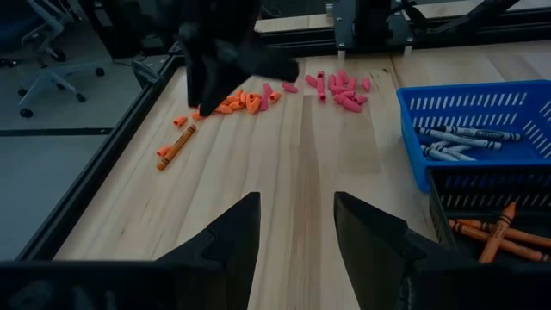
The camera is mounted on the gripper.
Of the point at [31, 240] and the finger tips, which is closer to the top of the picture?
The finger tips.

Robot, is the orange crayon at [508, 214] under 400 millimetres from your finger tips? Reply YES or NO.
YES.

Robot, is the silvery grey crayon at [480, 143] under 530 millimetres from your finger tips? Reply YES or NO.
YES.

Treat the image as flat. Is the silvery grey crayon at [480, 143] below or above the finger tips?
Above.

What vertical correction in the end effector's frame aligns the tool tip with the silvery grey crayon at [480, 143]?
32 millimetres down.

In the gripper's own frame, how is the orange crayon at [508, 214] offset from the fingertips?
182 millimetres right, 68 millimetres down, 104 millimetres forward.

